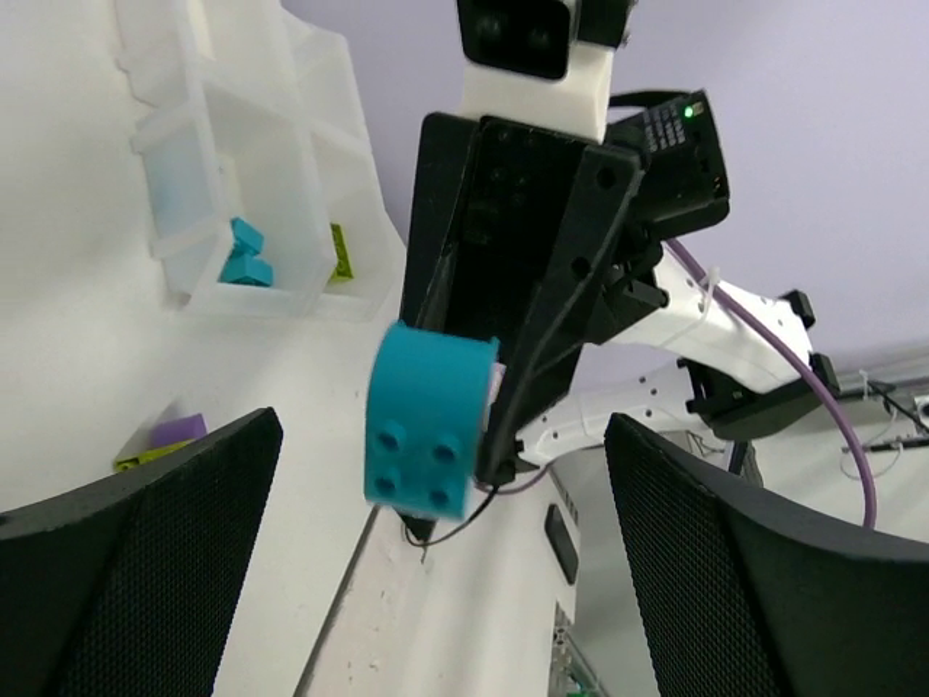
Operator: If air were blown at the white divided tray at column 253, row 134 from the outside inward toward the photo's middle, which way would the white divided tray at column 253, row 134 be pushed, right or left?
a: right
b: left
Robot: a
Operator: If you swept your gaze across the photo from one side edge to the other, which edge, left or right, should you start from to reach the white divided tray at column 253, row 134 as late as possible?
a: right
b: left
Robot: a
